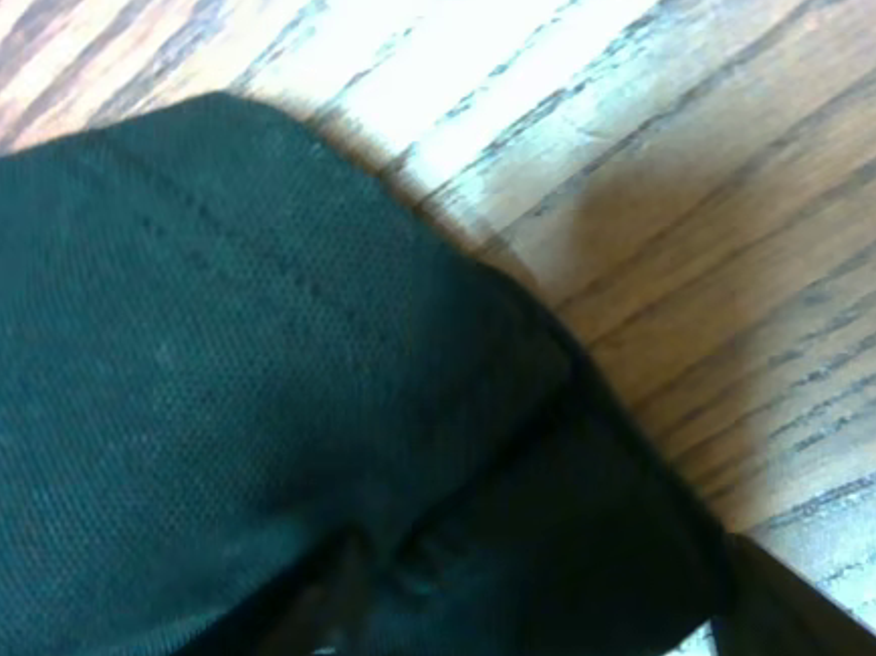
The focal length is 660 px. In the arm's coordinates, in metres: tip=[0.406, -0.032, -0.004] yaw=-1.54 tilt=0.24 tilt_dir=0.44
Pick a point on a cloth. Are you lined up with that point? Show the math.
Cloth: pixel (221, 372)
Where the gripper would land: (533, 568)
Error right in the picture ≈ -0.041 m
Error up in the picture ≈ 0.029 m
Picture right, in the arm's axes = (cos(yaw), sin(yaw)) = (cos(-1.54), sin(-1.54)) = (0.031, -1.000)
Picture up, in the arm's axes = (-sin(yaw), cos(yaw)) = (1.000, 0.031)
Move = error right × picture right + error up × picture up = -0.041 × (0.031, -1.000) + 0.029 × (1.000, 0.031) = (0.028, 0.042) m
New position = tip + move = (0.406, -0.032) + (0.028, 0.042) = (0.434, 0.010) m
Length of the move = √(0.028² + 0.042²) = 0.050 m
Lined up (within 0.02 m)? 0.050 ≥ 0.02, so no
